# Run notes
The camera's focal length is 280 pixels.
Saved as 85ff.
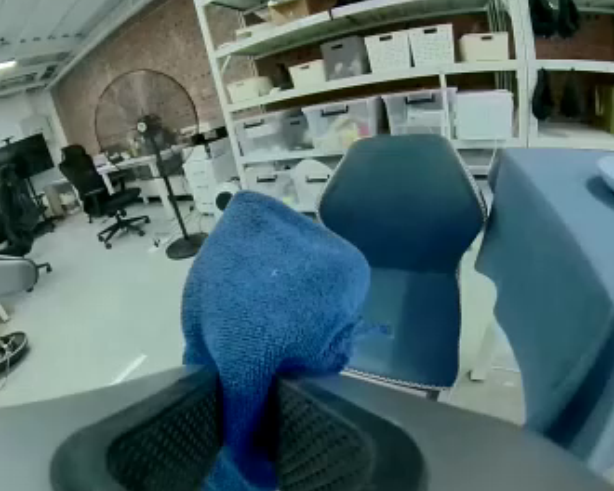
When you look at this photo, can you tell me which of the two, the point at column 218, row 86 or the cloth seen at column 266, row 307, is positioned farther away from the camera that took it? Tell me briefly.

the point at column 218, row 86

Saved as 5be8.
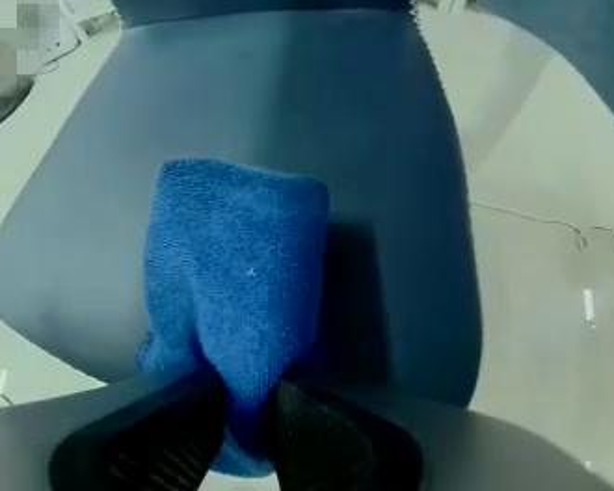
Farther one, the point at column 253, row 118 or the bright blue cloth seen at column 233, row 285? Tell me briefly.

The point at column 253, row 118 is more distant.

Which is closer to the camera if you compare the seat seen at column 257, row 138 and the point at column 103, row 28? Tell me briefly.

the seat seen at column 257, row 138

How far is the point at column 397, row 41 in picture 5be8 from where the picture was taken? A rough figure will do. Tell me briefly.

Somewhere near 0.2 m.

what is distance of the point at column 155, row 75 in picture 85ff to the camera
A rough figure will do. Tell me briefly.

The depth is 1.5 m.

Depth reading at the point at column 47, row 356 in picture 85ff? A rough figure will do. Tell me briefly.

The depth is 1.2 m.

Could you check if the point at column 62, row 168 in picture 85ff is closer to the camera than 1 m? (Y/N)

N

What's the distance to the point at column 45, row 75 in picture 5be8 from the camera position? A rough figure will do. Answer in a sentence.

The camera is 1.0 m from the point at column 45, row 75 in picture 5be8.

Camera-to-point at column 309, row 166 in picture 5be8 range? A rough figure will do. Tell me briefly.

It's roughly 0.2 m from the lens.

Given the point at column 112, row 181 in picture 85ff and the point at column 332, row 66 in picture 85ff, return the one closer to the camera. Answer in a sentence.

The point at column 332, row 66 in picture 85ff is in front.

